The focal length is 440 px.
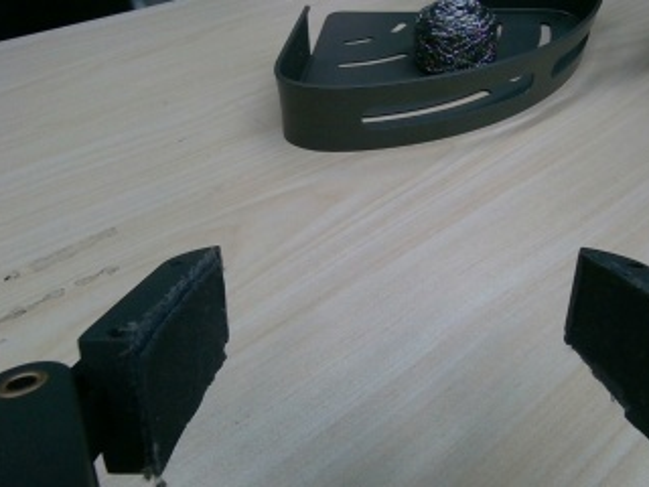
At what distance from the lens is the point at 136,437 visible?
71 millimetres

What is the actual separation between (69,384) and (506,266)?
173mm

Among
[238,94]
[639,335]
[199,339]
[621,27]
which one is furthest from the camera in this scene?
[621,27]

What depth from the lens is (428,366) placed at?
0.538 feet

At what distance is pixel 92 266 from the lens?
21.6 centimetres

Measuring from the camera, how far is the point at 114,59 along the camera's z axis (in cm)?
37.1

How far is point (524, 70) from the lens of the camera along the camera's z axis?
0.258 meters

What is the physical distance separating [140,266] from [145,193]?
5.4 centimetres

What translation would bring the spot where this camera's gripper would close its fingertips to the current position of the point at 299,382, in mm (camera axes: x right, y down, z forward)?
(-28, 44, 53)

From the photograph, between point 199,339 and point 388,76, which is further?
point 388,76

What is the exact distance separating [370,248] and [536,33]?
27.4 centimetres

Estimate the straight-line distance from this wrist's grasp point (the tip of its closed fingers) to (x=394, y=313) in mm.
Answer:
74

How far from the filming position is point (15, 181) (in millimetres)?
267

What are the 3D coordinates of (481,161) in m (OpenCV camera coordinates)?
(0.090, -0.047, 0.244)

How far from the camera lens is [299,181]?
24.5cm

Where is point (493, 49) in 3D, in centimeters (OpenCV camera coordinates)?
(12.0, -13.7, 30.2)

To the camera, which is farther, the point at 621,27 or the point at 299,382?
the point at 621,27

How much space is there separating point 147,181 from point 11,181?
0.081 meters

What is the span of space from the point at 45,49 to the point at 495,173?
15.36 inches

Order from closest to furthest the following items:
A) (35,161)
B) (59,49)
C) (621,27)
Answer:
(35,161) → (621,27) → (59,49)

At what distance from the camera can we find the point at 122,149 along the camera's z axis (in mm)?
281

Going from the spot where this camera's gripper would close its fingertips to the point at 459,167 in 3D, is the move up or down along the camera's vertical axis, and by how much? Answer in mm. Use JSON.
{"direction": "up", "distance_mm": 50}

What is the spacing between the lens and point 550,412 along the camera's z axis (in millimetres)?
147

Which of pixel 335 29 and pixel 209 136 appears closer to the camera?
pixel 209 136

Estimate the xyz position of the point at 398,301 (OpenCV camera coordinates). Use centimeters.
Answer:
(3.2, 2.5, 18.5)

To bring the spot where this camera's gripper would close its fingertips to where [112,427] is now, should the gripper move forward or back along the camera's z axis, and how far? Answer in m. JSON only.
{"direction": "back", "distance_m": 0.041}

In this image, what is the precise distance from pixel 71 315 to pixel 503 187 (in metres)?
0.215
